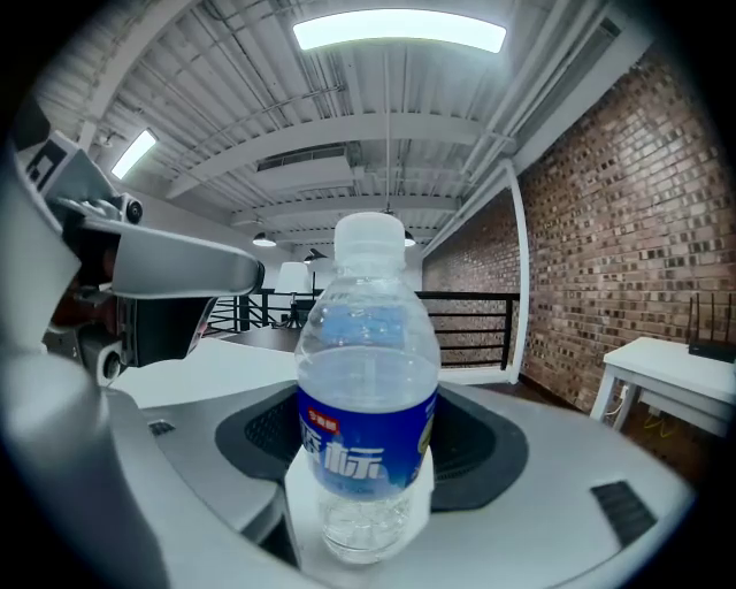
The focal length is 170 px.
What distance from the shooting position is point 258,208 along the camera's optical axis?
336.3 centimetres

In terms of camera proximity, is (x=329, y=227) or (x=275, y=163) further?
(x=329, y=227)

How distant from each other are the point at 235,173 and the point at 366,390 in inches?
140.52

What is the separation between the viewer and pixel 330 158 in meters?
1.784

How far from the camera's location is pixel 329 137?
1496mm

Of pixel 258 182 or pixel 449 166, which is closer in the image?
pixel 449 166

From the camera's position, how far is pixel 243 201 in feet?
9.935

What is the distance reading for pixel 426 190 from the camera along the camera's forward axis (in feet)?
9.278

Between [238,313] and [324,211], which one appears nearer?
[238,313]

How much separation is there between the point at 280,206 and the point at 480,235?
3913 millimetres

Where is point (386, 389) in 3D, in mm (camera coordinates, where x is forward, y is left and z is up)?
(63, -7, -38)

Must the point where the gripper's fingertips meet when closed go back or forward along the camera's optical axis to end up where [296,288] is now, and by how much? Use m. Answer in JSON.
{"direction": "forward", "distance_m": 0.761}

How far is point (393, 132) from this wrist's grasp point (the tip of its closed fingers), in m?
2.185

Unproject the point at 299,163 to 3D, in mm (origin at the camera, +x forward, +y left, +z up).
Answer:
(1828, 872, 1652)

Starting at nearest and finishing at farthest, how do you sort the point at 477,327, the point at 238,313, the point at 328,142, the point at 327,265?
the point at 327,265, the point at 328,142, the point at 477,327, the point at 238,313

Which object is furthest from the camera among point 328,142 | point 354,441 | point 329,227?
point 329,227

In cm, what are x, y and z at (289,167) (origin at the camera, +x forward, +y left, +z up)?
(186.3, 103.0, 165.0)

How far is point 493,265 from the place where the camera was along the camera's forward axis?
2044 mm

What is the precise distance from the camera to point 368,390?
0.205ft

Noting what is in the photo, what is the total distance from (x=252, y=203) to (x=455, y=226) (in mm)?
4344

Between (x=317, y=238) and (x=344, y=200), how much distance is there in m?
1.980

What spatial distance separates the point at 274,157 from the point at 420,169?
6.741ft

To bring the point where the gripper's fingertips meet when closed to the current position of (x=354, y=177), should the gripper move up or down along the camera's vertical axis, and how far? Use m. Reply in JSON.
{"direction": "up", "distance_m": 1.671}

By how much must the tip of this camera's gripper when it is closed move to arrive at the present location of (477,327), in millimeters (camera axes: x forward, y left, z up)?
(2125, -1586, -435)

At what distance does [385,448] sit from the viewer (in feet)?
0.193

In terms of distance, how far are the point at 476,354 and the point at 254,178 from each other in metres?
4.443

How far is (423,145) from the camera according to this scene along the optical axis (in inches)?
70.23
